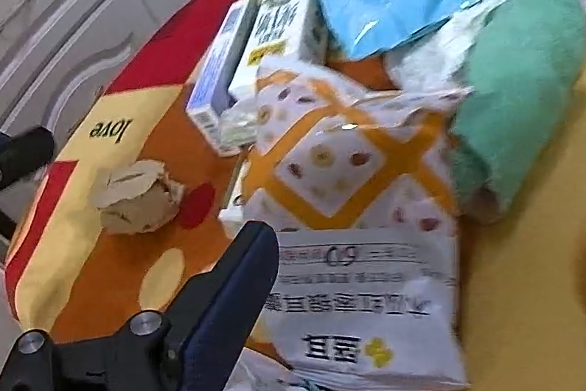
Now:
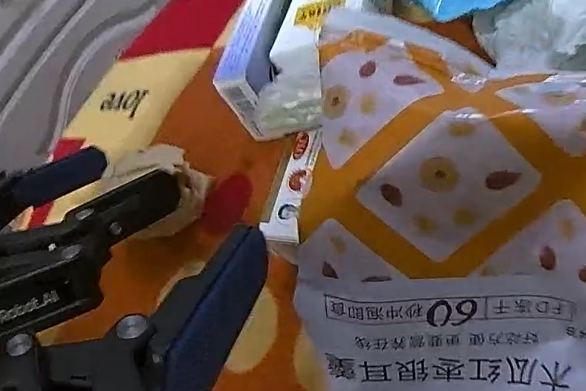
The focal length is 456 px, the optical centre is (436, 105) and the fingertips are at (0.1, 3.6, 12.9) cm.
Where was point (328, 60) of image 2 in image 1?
[261, 89]
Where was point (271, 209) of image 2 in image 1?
[228, 201]
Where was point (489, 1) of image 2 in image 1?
[393, 42]
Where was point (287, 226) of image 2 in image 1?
[238, 209]
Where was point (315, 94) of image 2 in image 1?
[259, 115]
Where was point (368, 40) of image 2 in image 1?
[286, 76]
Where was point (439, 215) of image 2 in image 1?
[325, 185]
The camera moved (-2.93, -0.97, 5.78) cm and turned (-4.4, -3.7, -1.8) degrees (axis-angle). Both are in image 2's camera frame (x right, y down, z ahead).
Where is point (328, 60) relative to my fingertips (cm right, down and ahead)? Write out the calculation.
Same point in image 1: (261, 89)
Lens distortion: too large to triangulate
Estimated depth: about 11.3 cm
Right of the camera = (x - centre x) * depth / focal length = (328 - 436) * 11.3 / 456 = -2.7 cm
Down from the camera = (y - centre y) * depth / focal length = (60 - 105) * 11.3 / 456 = -1.1 cm
Offset = (right, down, depth) - fingertips = (-2.7, -1.1, 11.3) - (0.1, 3.6, 12.9) = (-2.8, -4.7, -1.6) cm
Between the fingers? no
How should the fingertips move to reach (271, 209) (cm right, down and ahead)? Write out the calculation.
Same point in image 1: (228, 201)
Lens distortion: too large to triangulate
Estimated depth: about 15.1 cm
Right of the camera: about -5.8 cm
Down from the camera: about 3.7 cm
Offset = (right, down, depth) - fingertips = (-5.8, 3.7, 15.1) - (0.1, 3.6, 12.9) = (-5.9, 0.1, 2.2) cm
Between the fingers? no
